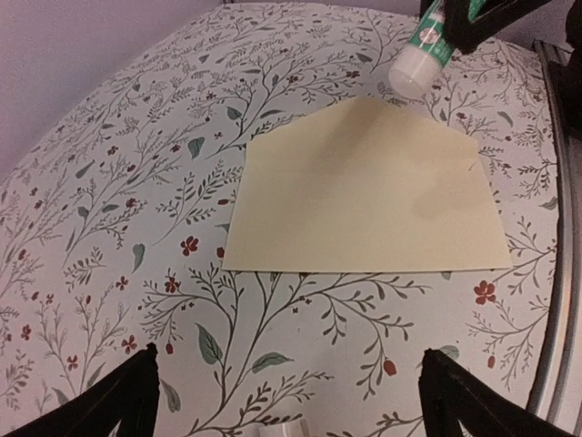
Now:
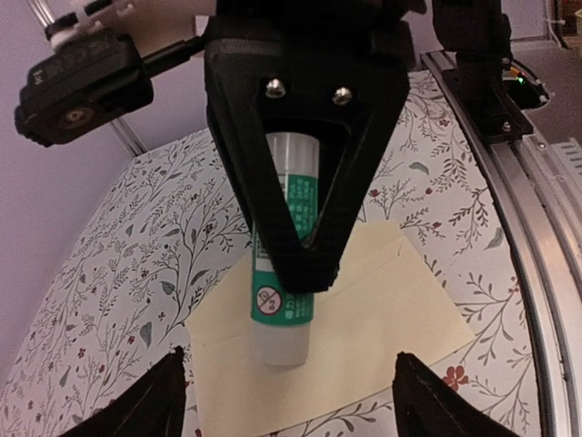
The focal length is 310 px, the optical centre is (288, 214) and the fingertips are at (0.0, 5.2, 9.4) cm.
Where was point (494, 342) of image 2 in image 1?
[524, 280]
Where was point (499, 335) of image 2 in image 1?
[530, 277]
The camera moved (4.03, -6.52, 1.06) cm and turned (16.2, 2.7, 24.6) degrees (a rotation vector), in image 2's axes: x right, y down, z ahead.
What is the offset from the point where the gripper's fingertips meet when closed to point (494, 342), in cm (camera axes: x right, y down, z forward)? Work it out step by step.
Match in image 1: (524, 280)
Lens distortion: too large to triangulate
Depth ≈ 16.8 cm
Right of the camera ≈ 14.1 cm
Down from the camera ≈ 8.8 cm
Offset = (right, down, depth) - fingertips = (14.1, 8.8, 16.8) - (0.0, 5.2, 9.4) = (14.1, 3.6, 7.4) cm
Between the fingers? no
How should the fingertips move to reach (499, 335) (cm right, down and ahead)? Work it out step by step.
Match in image 1: (530, 277)
Lens distortion: too large to triangulate
Depth ≈ 17.0 cm
Right of the camera ≈ 14.7 cm
Down from the camera ≈ 8.4 cm
Offset = (right, down, depth) - fingertips = (14.7, 8.4, 17.0) - (0.0, 5.2, 9.4) = (14.7, 3.2, 7.6) cm
Between the fingers? no
